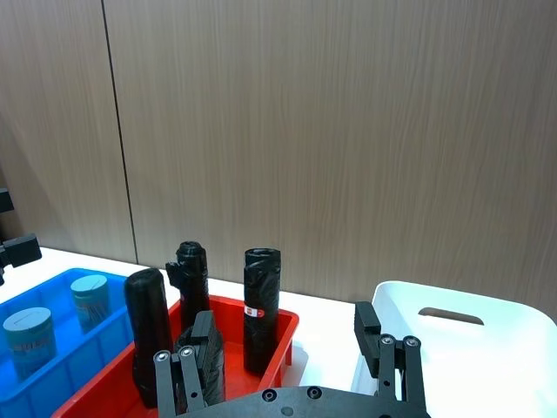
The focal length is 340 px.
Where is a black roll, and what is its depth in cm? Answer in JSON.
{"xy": [262, 270], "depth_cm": 41.6}
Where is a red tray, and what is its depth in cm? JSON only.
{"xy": [109, 395], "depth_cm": 36.6}
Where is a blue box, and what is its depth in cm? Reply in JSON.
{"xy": [36, 396], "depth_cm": 35.5}
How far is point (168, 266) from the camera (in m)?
0.448
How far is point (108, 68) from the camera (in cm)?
63.0
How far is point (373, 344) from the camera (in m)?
0.140
